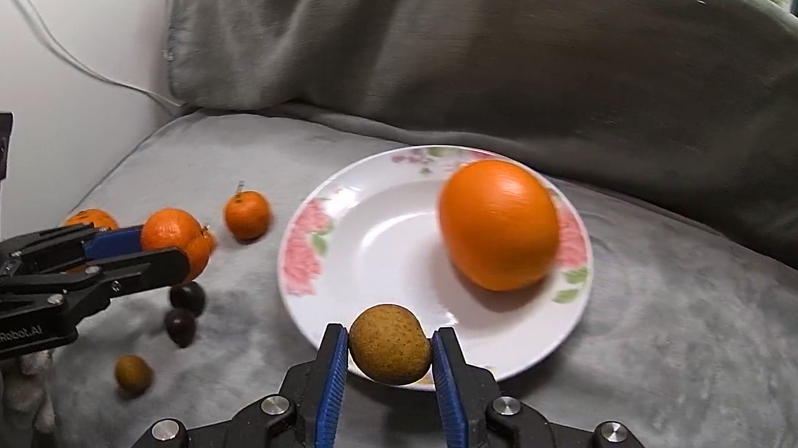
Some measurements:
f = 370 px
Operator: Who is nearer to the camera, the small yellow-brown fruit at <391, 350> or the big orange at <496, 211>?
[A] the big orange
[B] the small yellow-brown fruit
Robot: B
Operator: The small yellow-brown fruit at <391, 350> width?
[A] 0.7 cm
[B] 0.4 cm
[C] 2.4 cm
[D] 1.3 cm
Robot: C
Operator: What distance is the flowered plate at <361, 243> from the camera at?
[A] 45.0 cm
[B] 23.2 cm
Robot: B
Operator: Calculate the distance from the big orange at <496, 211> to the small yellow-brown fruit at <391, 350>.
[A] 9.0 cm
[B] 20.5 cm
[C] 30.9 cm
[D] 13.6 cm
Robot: A
